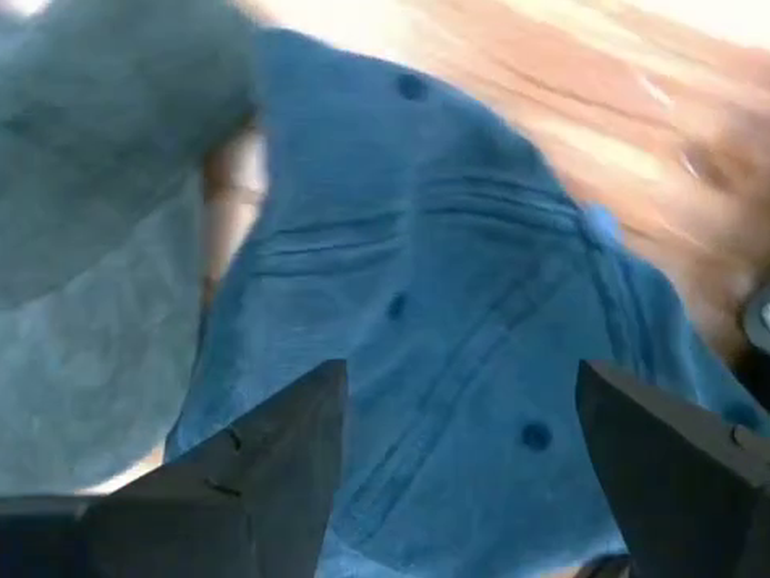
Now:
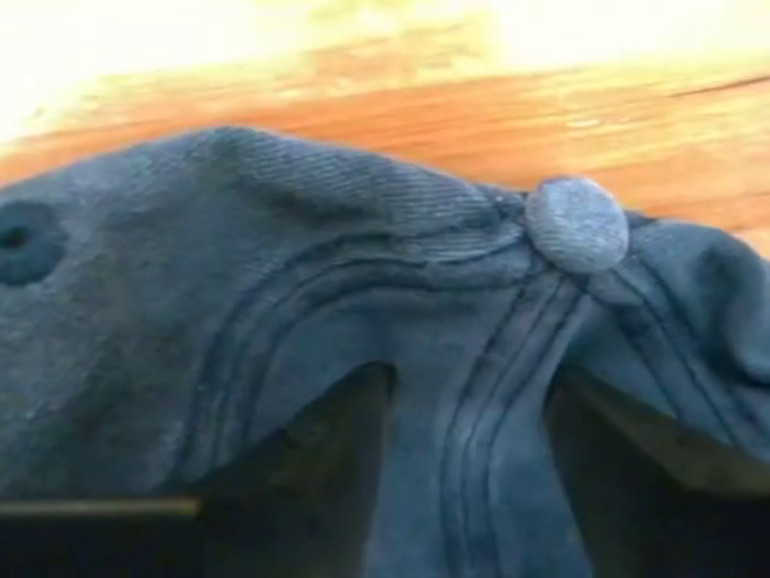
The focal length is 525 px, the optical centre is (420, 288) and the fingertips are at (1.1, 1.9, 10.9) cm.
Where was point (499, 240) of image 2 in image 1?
[563, 208]
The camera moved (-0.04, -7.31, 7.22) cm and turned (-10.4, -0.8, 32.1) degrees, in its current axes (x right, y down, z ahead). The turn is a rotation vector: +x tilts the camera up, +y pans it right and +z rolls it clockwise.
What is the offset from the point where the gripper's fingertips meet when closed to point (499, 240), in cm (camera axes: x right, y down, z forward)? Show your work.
In image 1: (563, 208)
Lens distortion: small
With the camera's turn undone = (563, 208) rotated by (10.4, 0.8, -32.1) degrees = (484, 40)
Disparity in y = 40 - 240 = -200 px
Pixels from centre = 40 - 288 = -248 px
Depth = (focal length * move down - pixels from centre * move ahead) / disparity = (525 * (-7.31) - (-248) * 7.22) / (-200) = (-3837.75 - (-1790.56)) / (-200) = -2047.19 / (-200) = 10.2 cm
Right of the camera = (x - centre x) * depth / focal length = (499 - 420) * 10.2 / 525 = 1.5 cm
Down from the camera = (y - centre y) * depth / focal length = (240 - 288) * 10.2 / 525 = -0.9 cm
From the fingertips = (right, down, depth) - fingertips = (1.5, -0.9, 10.2) - (1.1, 1.9, 10.9) = (0.4, -2.8, -0.7) cm
Would the fingertips close on that exact spot? no
